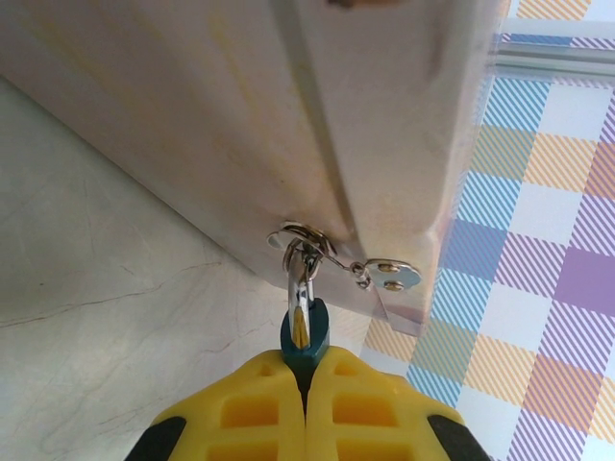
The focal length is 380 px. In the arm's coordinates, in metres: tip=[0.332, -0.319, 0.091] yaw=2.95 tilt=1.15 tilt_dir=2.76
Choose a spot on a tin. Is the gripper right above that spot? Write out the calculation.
Tin: at (192, 115)
Where the gripper would land: (100, 293)
Error right in the image ~ 0.002 m
Error up in the image ~ 0.062 m
Image right, in the arm's axes = (cos(yaw), sin(yaw)) = (cos(2.95), sin(2.95)) = (-0.982, 0.190)
Image up, in the arm's axes = (-sin(yaw), cos(yaw)) = (-0.190, -0.982)
Move = error right * image right + error up * image up = 0.002 * (-0.982, 0.190) + 0.062 * (-0.190, -0.982) = (-0.014, -0.061) m
Target = tip + move = (0.332, -0.319) + (-0.014, -0.061) = (0.318, -0.380) m
Length of the move = sqrt((-0.014)**2 + (-0.061)**2) = 0.063 m
Lined up (within 0.02 m)? 0.063 >= 0.02, so no
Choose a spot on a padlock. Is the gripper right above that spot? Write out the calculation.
Padlock: at (306, 331)
Where the gripper would land: (100, 293)
Error right in the image ~ 0.001 m
Error up in the image ~ 0.015 m (as if seen from straight overhead; perspective puts the point's pixel below the landing spot)
Image right, in the arm's axes = (cos(yaw), sin(yaw)) = (cos(2.95), sin(2.95)) = (-0.982, 0.190)
Image up, in the arm's axes = (-sin(yaw), cos(yaw)) = (-0.190, -0.982)
Move = error right * image right + error up * image up = 0.001 * (-0.982, 0.190) + 0.015 * (-0.190, -0.982) = (-0.004, -0.015) m
Target = tip + move = (0.332, -0.319) + (-0.004, -0.015) = (0.328, -0.334) m
Length of the move = sqrt((-0.004)**2 + (-0.015)**2) = 0.016 m
Lined up (within 0.02 m)? 0.016 < 0.02, so yes
